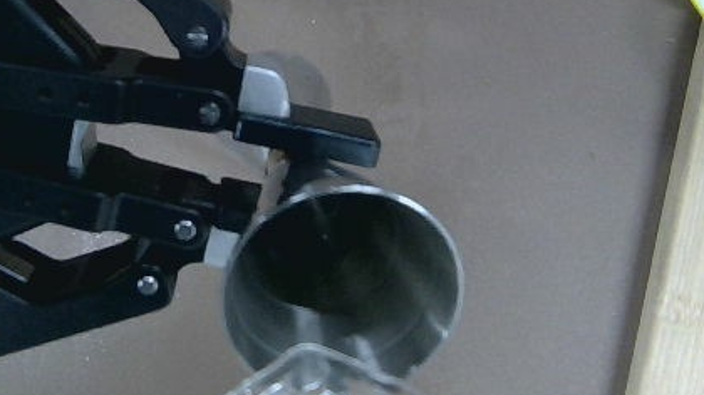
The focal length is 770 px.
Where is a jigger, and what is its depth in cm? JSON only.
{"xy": [344, 273], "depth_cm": 18.0}
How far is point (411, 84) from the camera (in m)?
0.380
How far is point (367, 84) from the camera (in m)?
0.383
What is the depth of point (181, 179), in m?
0.211
